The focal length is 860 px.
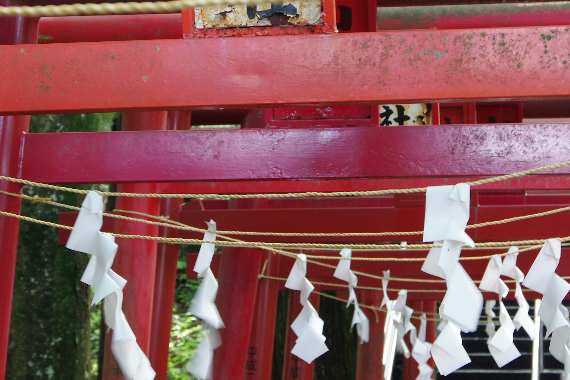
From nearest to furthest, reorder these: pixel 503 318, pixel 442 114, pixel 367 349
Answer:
1. pixel 503 318
2. pixel 442 114
3. pixel 367 349

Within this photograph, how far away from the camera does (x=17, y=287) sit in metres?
7.10

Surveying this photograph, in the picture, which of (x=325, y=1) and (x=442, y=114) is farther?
(x=442, y=114)

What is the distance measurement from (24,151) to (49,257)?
2.94 meters

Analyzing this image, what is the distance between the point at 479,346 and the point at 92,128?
747 cm

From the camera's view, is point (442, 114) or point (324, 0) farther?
point (442, 114)

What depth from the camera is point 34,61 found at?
105 inches

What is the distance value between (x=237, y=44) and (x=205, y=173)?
1.52m

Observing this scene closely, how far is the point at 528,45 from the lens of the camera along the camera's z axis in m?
2.43

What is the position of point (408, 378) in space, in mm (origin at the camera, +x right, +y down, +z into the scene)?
(1477, 2248, 10149)

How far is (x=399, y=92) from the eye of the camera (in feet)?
8.09

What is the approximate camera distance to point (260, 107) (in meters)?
2.54

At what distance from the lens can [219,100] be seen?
8.36ft

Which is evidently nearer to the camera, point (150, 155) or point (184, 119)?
point (150, 155)

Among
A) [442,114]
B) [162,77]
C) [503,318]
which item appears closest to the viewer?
[162,77]

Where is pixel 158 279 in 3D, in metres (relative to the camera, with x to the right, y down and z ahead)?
(-1.03, 0.73, 7.10)

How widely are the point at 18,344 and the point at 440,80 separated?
546 cm

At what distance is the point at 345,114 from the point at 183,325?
11924 millimetres

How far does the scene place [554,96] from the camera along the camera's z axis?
2.44 m

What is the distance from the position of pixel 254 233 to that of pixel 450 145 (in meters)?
1.14

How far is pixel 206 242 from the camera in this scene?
3.54 metres

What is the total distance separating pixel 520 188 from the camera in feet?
15.5

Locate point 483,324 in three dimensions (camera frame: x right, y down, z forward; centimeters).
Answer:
(312, 212, 1326)
